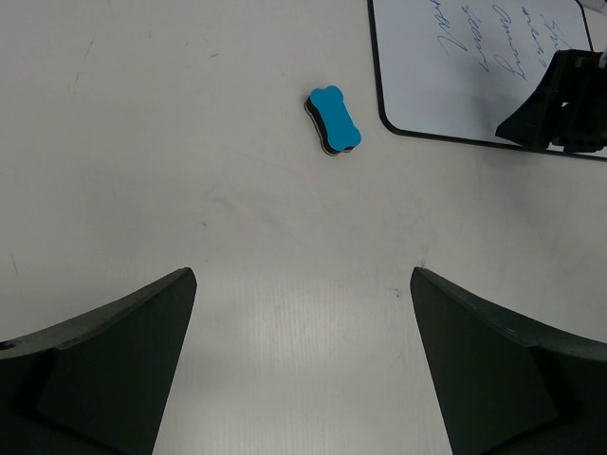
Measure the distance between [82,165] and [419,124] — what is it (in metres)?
0.366

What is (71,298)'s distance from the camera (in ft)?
0.979

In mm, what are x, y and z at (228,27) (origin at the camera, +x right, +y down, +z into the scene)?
(-84, -225, 401)

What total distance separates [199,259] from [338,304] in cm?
14.0

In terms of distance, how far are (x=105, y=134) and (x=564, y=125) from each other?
1.514 ft

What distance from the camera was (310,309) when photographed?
359 millimetres

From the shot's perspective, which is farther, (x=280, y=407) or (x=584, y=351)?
(x=280, y=407)

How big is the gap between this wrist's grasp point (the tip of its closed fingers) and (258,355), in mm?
211

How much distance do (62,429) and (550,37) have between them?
0.755 m

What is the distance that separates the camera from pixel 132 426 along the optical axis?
0.099 meters

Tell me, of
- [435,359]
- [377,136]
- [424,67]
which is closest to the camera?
[435,359]

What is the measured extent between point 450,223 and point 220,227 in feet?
0.863

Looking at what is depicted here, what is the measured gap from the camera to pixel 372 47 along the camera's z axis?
0.459 meters

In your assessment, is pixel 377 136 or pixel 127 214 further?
pixel 377 136

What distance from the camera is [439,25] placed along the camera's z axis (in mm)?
506

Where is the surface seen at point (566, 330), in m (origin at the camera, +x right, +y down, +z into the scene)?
(0.320, 0.119, 0.451)

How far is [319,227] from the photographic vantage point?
381 millimetres

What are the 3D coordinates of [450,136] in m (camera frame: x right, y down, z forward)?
(0.181, -0.121, 0.464)

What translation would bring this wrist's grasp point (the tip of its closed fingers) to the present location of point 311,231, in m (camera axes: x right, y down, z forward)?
(0.008, -0.019, 0.228)

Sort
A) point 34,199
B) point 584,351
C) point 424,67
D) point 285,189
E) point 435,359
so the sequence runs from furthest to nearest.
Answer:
point 424,67 > point 285,189 > point 34,199 > point 435,359 > point 584,351

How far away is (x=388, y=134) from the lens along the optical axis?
436 mm

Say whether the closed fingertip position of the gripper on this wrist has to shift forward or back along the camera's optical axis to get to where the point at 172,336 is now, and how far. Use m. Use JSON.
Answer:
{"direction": "back", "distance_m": 0.023}

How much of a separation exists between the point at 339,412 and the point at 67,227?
11.43 inches

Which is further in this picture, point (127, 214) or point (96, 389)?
point (127, 214)

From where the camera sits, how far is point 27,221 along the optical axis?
30.2 cm

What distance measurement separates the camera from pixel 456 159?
459 mm

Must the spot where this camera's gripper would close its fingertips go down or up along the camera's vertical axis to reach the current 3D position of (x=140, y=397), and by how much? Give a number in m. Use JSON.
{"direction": "down", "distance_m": 0.029}
